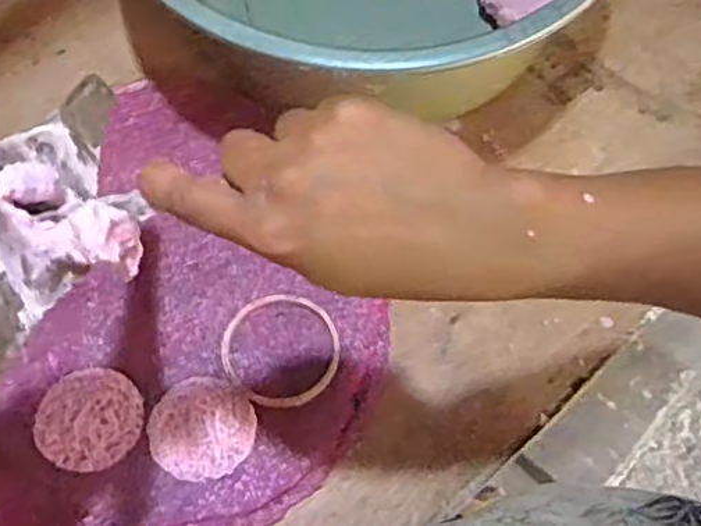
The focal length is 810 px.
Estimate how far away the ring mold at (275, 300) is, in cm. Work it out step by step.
Endpoints: (220, 350), (342, 350)
True span ≈ 9.4 cm
Span in the image = 342 − 220 = 122 px
Distance = focal length × true span / span in the image = 810 × 9.4 / 122 = 62.4 cm
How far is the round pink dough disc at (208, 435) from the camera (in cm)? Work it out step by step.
Endpoints: (145, 428), (257, 428)
True span ≈ 8.3 cm
Span in the image = 257 − 145 = 112 px
Distance = focal length × true span / span in the image = 810 × 8.3 / 112 = 60.0 cm
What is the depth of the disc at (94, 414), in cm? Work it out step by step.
Endpoints: (33, 420), (144, 420)
True span ≈ 8.2 cm
Span in the image = 144 − 33 = 111 px
Distance = focal length × true span / span in the image = 810 × 8.2 / 111 = 59.8 cm
